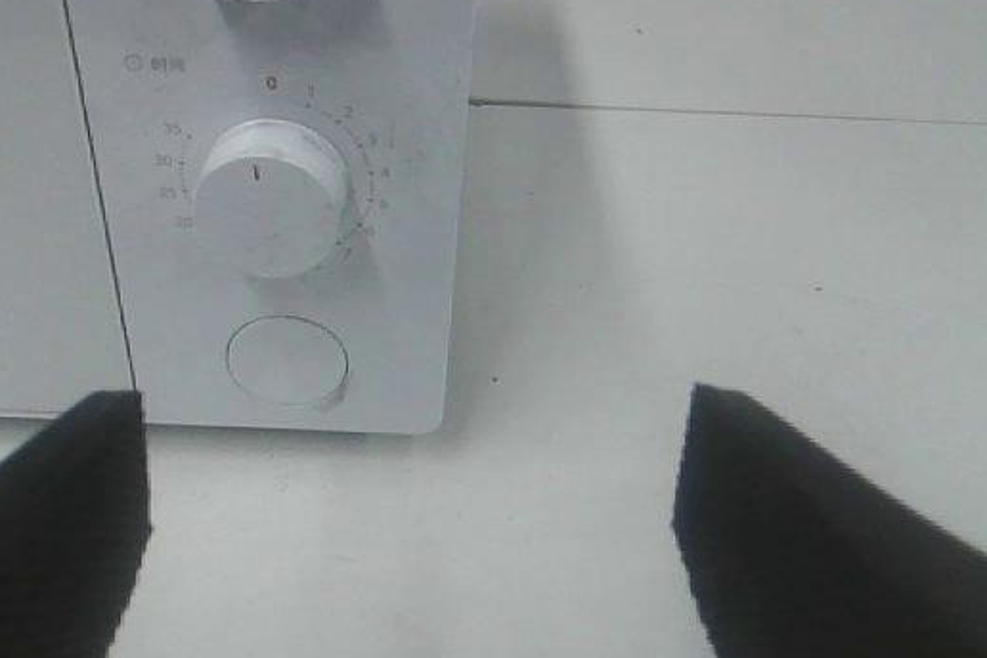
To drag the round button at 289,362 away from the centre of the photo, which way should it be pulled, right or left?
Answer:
left
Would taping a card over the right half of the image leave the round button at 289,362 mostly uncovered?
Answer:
yes
